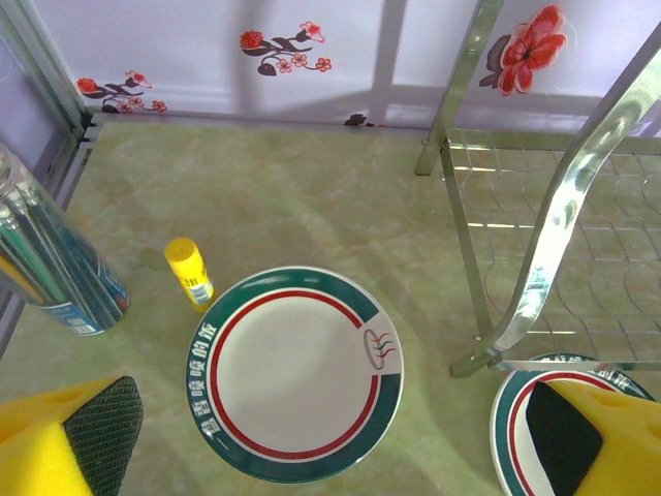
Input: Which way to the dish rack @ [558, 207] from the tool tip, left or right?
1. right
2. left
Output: 1.
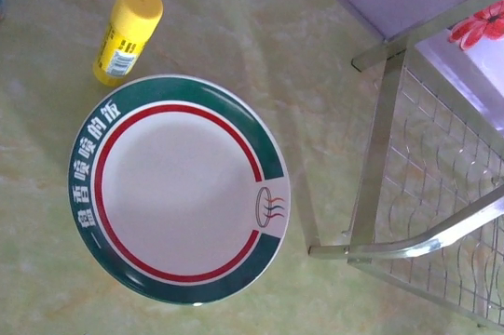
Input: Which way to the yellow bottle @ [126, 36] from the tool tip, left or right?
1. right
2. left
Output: 2.
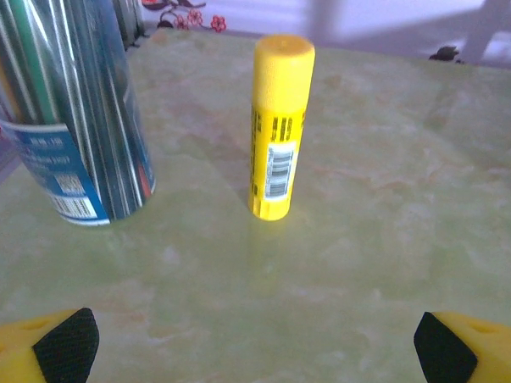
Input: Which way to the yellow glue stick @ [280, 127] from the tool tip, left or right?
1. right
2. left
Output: 1.
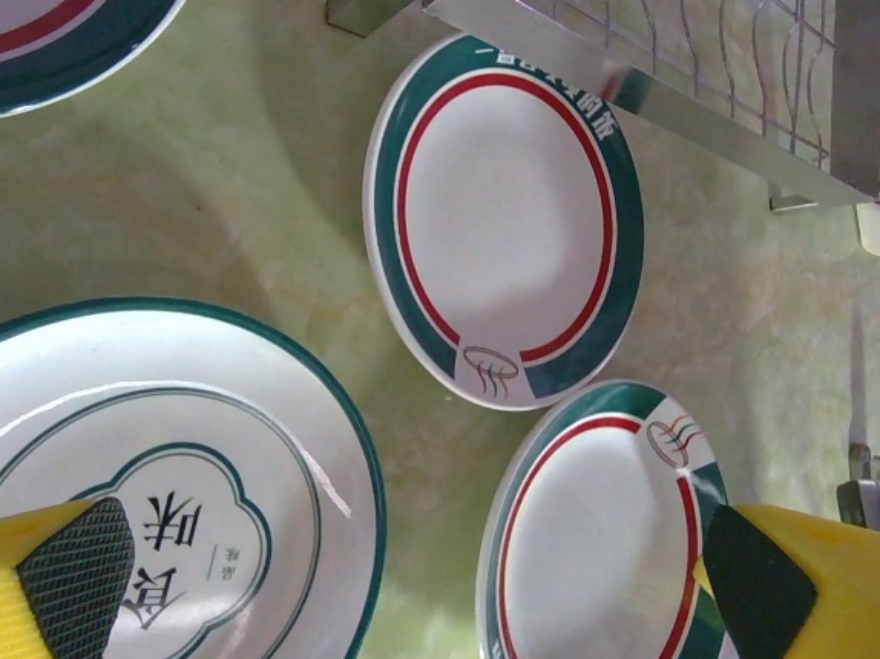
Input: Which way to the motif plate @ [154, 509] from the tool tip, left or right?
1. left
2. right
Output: 1.
